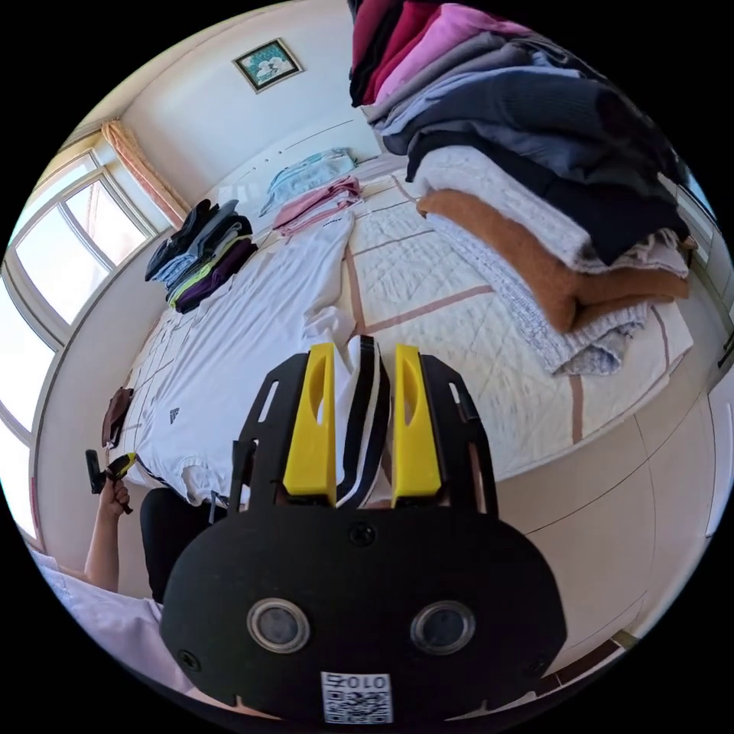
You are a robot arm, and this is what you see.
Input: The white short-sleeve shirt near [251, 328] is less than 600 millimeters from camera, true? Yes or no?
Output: yes
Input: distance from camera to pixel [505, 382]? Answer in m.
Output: 0.168
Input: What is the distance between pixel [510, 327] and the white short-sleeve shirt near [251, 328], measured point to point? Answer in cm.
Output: 39.8
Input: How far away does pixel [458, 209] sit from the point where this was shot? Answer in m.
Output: 0.188
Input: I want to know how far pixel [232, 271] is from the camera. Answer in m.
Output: 0.625
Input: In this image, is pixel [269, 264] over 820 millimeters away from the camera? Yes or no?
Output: no
